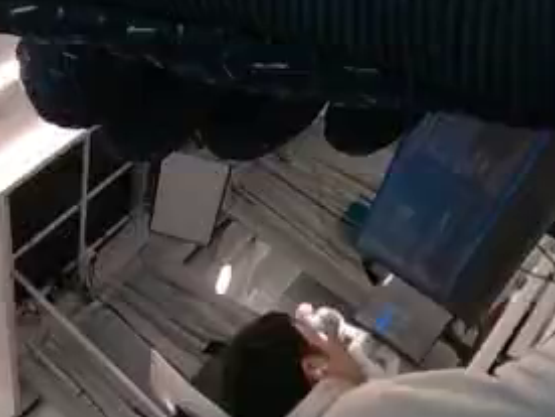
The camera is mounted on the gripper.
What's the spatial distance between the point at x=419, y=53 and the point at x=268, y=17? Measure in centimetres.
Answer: 1.2 cm
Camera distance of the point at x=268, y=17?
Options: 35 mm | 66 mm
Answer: 66 mm
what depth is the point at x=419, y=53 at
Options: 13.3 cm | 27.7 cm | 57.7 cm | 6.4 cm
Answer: 6.4 cm
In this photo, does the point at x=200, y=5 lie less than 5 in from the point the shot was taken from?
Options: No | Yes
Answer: Yes
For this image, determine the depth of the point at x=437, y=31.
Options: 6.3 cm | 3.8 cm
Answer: 6.3 cm
